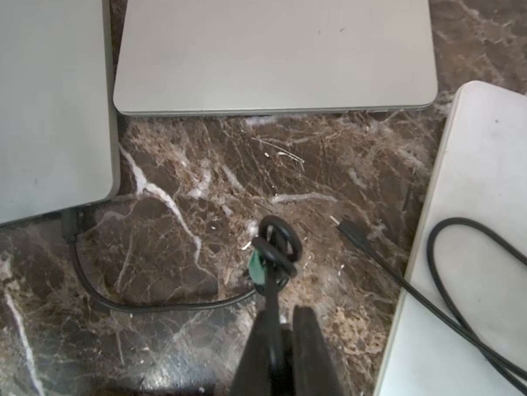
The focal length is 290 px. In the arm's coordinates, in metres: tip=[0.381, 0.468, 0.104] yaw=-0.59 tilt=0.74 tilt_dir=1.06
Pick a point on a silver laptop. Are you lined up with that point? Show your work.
Silver laptop: pixel (278, 11)
Spot straight below the gripper: (285, 325)
Gap right in the picture ≈ -0.010 m
Gap up in the picture ≈ 0.168 m
Picture right, in the arm's axes = (cos(yaw), sin(yaw)) = (cos(-0.59), sin(-0.59)) = (0.831, -0.556)
Picture up, in the arm's axes = (-sin(yaw), cos(yaw)) = (0.556, 0.831)
Move = gap right · picture right + gap up · picture up = -0.010 · (0.831, -0.556) + 0.168 · (0.556, 0.831) = (0.085, 0.145) m
Goal = tip + move = (0.381, 0.468) + (0.085, 0.145) = (0.466, 0.613) m
Distance to move = √(0.085² + 0.145²) = 0.168 m
Lined up (within 0.02 m)? 0.168 ≥ 0.02, so no
